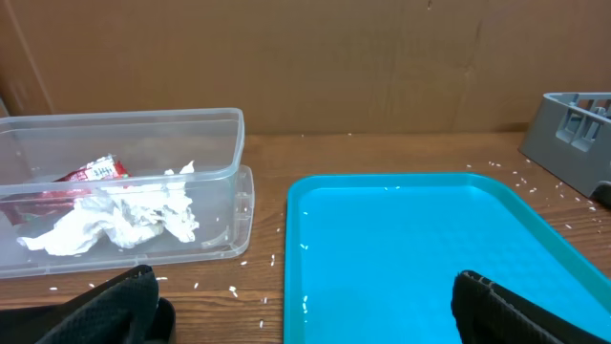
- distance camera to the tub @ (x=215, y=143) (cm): 45.3
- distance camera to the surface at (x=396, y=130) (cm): 63.1
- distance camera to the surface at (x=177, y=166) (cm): 47.3
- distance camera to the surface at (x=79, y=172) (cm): 40.0
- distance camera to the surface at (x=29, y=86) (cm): 55.3
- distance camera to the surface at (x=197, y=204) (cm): 30.0
